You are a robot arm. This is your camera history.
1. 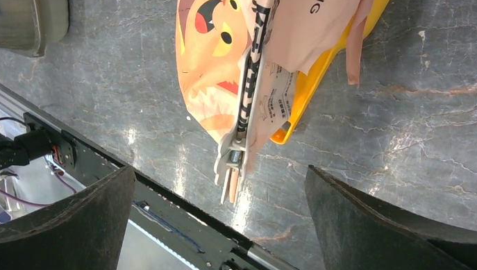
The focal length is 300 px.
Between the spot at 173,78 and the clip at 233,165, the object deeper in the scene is the spot at 173,78.
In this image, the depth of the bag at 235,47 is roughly 22 centimetres.
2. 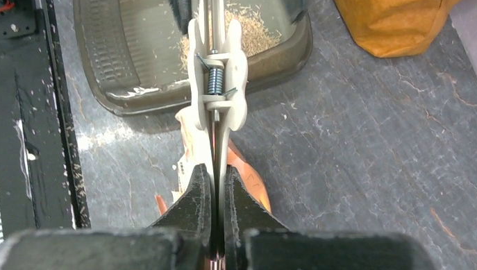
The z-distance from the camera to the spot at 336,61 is 54 centimetres.
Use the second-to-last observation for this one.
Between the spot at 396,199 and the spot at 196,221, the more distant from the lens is the spot at 196,221.
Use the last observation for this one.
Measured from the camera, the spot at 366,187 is 50 centimetres away.
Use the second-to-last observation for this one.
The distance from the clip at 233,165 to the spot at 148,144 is 31 centimetres.
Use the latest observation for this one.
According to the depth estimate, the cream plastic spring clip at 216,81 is 12 centimetres from the camera.
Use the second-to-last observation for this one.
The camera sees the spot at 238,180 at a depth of 25 centimetres.
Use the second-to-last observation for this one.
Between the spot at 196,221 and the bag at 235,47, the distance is 36 centimetres.
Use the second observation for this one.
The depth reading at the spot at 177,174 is 49 centimetres.
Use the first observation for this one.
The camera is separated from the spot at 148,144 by 50 centimetres.
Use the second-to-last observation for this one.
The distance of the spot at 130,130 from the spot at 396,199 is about 41 centimetres.
